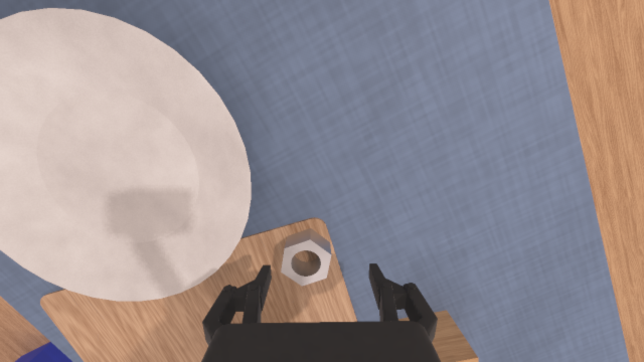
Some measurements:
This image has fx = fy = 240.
In this photo, of the nut at column 306, row 267 and the spot at column 572, row 358, the one closer to the camera is the nut at column 306, row 267.
The block at column 450, row 340 appears at a camera distance of two hundred thirteen millimetres.
The front-to-back separation from the spot at column 258, row 8 back to the spot at column 469, row 289 is sixty-nine millimetres.
From the viewpoint of this photo, the plate at column 114, row 159 is one hundred eighty-seven millimetres away.
Looking through the camera, the spot at column 289, row 64 is about one hundred seventy-eight millimetres away.
Seen from the camera, the spot at column 479, row 203 lies at a depth of two hundred twelve millimetres.
